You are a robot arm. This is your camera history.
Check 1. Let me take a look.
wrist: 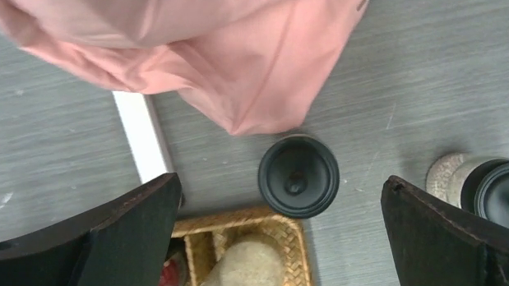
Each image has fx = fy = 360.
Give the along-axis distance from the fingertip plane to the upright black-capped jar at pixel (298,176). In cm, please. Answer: 6.3
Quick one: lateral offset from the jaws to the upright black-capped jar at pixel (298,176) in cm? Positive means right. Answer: +1.4
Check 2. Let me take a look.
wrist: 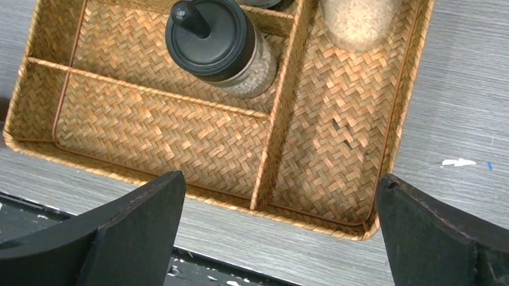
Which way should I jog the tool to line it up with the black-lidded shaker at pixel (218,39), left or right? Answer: left
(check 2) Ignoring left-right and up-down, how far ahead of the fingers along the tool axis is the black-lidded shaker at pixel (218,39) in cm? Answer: 12.9
